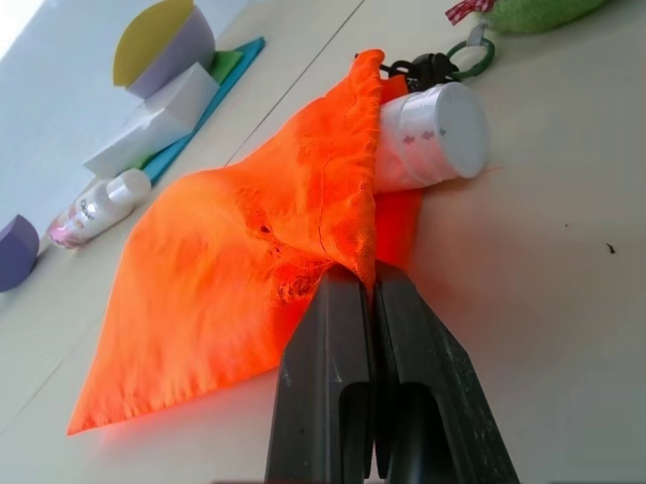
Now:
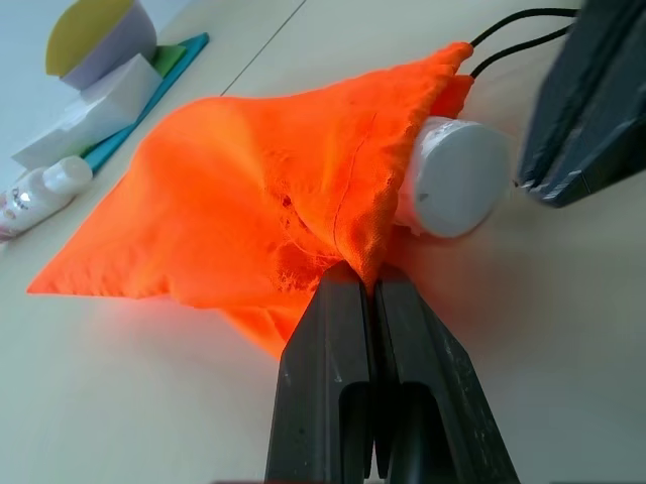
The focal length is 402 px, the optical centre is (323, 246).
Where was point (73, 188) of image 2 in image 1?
[133, 199]
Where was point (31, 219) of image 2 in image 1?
[97, 227]
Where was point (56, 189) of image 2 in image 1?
[117, 200]
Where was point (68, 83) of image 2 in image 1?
[133, 92]
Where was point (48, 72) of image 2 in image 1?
[115, 83]
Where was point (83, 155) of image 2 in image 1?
[143, 165]
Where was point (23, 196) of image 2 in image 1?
[90, 207]
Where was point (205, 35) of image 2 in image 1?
[261, 40]
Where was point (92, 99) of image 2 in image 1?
[153, 109]
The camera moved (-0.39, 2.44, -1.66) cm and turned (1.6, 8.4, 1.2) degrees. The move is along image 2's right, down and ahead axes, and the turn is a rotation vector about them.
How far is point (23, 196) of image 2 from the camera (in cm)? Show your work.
In image 1: (90, 207)
Lens distortion: small
Without the rotation = (90, 207) rotated by (-1.6, -8.4, -1.2) degrees = (3, 221)
Disparity in y = 221 - 196 = 25 px
Pixels from centre = 221 - 246 = -25 px
Depth = (focal length * move down - pixels from centre * move ahead) / disparity = (402 * 2.44 - (-25) * (-1.66)) / 25 = (980.88 - 41.5) / 25 = 939.38 / 25 = 37.6 cm
